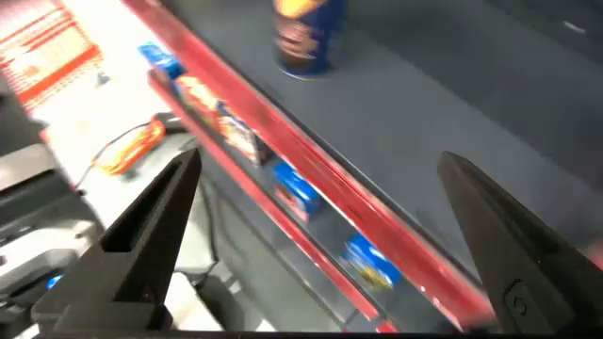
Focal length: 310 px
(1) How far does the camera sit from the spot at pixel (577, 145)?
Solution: ~302 mm
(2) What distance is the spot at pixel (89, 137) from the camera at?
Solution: ~1397 mm
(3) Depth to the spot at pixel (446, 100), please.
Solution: ~328 mm
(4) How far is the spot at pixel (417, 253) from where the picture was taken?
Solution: ~268 mm
